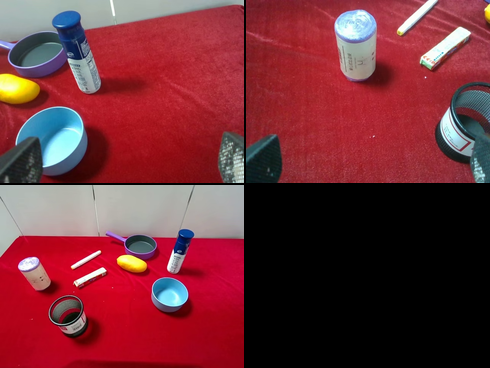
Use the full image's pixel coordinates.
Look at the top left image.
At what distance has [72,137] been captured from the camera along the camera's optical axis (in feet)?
1.43

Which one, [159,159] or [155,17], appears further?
[155,17]

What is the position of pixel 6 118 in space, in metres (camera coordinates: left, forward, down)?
(0.243, 0.494, 0.053)

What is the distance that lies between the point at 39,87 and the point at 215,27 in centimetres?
45.8

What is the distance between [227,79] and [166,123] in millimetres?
164

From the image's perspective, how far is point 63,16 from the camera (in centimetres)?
39.4

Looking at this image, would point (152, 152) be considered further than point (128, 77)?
No

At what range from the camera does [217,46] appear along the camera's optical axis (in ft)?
1.80

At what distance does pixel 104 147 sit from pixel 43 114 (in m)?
0.13

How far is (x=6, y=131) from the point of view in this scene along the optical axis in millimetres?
472

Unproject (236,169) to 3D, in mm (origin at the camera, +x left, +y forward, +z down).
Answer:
(-55, 110, 36)

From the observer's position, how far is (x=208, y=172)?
0.36 m

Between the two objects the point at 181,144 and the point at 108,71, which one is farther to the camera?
the point at 108,71

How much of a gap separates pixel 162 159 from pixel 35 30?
1.753 feet

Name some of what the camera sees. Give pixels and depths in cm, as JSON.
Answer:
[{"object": "bottle", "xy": [78, 54], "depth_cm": 42.1}]

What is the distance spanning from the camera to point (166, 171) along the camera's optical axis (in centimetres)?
37.2

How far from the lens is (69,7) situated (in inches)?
25.47

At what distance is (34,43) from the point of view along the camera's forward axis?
2.106 ft
